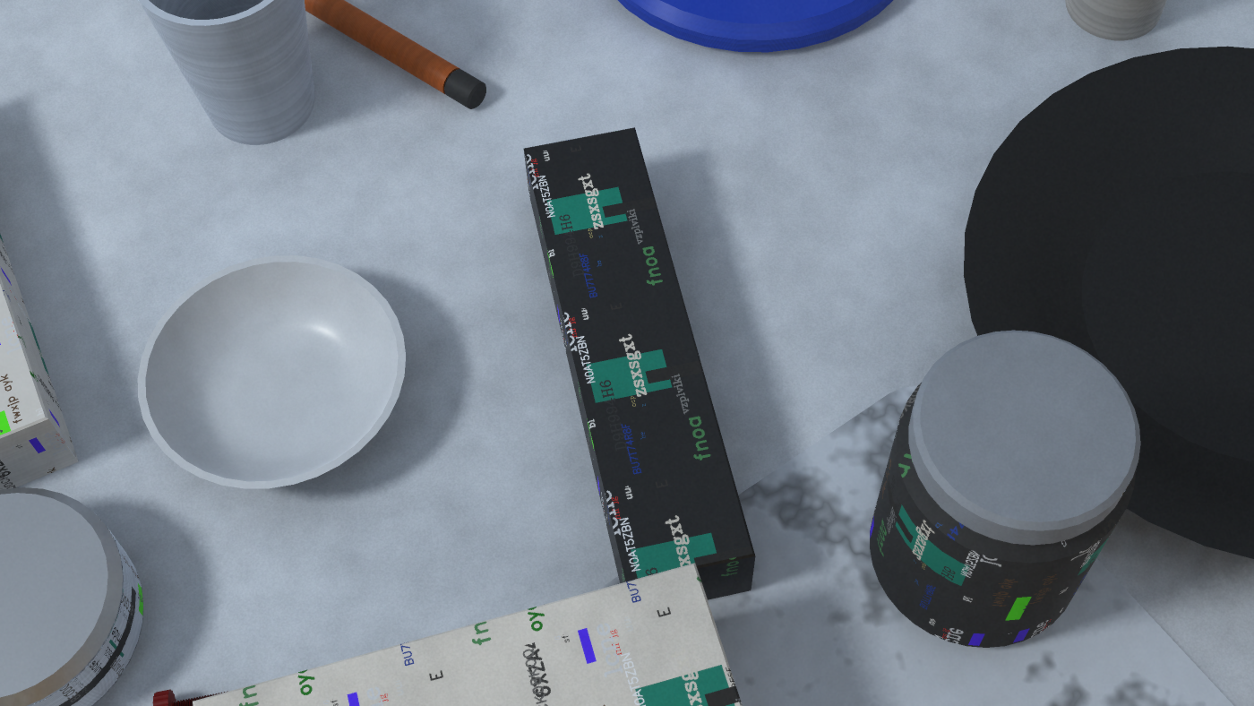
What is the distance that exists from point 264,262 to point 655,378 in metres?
0.166

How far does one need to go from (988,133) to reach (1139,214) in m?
0.073

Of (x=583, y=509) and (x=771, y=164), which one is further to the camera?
(x=771, y=164)

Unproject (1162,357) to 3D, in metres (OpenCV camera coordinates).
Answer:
(0.211, 0.002, 0.639)

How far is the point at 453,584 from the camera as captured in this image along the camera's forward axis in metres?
0.602

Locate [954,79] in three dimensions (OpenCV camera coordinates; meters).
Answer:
(0.145, -0.121, 0.716)

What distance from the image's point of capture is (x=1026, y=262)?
0.652 metres

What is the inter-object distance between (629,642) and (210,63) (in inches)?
11.58

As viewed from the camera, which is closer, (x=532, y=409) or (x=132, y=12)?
(x=532, y=409)

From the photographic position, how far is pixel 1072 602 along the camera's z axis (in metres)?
0.593

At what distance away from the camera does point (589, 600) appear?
0.533 meters

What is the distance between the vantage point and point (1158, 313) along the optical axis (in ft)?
2.131

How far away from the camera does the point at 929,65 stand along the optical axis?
0.720m

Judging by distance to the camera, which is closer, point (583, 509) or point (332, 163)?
point (583, 509)

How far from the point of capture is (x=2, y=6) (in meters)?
0.747

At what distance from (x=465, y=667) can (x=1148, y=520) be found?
251 millimetres

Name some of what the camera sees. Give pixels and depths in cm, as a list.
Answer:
- box [636, 365]: 60.6 cm

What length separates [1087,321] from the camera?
648 millimetres
